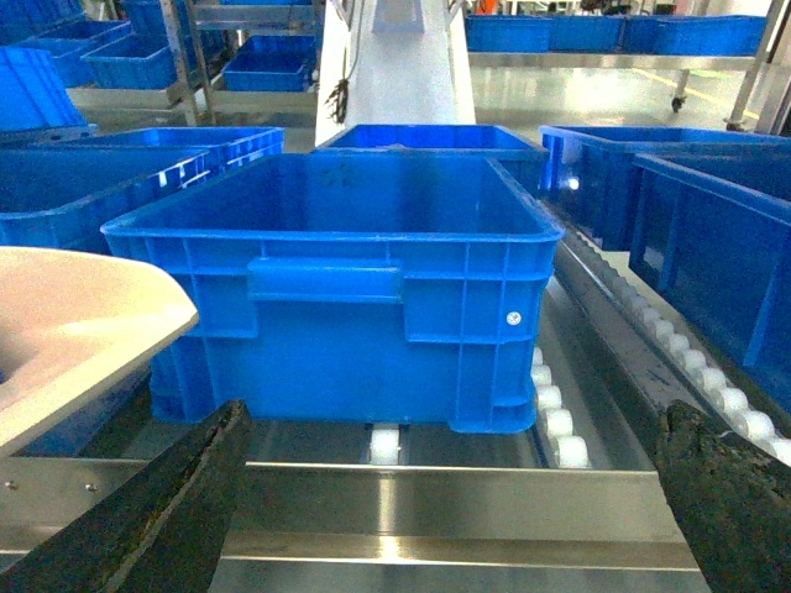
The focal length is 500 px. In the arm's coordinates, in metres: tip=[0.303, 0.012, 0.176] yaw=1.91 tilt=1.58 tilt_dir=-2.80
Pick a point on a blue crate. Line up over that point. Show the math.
Blue crate: at (355, 283)
Where the gripper would land: (432, 581)
Offset right in the picture ≈ -0.042 m
Offset up in the picture ≈ 0.212 m
Picture right, in the arm's axes = (cos(yaw), sin(yaw)) = (cos(1.91), sin(1.91)) = (-0.333, 0.943)
Picture up, in the arm's axes = (-sin(yaw), cos(yaw)) = (-0.943, -0.333)
Move = offset right * picture right + offset up * picture up = -0.042 * (-0.333, 0.943) + 0.212 * (-0.943, -0.333) = (-0.186, -0.110) m
Target = tip + move = (0.303, 0.012) + (-0.186, -0.110) = (0.117, -0.098) m
Length of the move = sqrt((-0.186)^2 + (-0.110)^2) = 0.216 m
Lined up already (within 0.02 m)? 0.216 >= 0.02, so no
